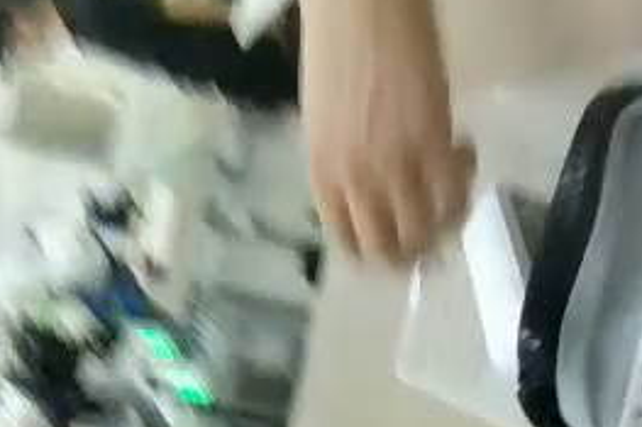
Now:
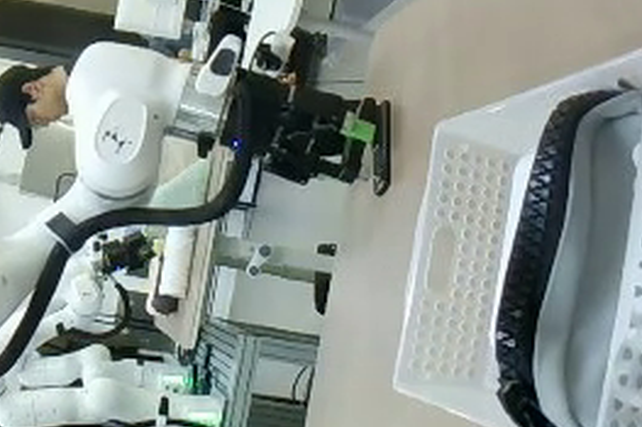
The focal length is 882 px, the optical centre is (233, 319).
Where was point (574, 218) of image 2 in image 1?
[605, 218]
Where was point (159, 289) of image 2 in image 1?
[147, 252]
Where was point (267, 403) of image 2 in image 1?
[251, 372]
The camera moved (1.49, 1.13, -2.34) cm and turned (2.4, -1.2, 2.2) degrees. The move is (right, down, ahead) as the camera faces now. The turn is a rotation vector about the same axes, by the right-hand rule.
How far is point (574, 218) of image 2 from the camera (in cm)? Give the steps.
Same point in image 1: (605, 218)
Lens distortion: too large to triangulate
Depth by eye ≈ 43.8 cm
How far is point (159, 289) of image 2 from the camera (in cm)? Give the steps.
Same point in image 1: (147, 252)
Lens distortion: small
Without the rotation = (147, 252) rotated by (-2.4, 1.2, -2.2) degrees = (164, 292)
Disparity in x = 164 - 159 = 5 px, too small to triangulate
Depth by eye ≈ 261.5 cm
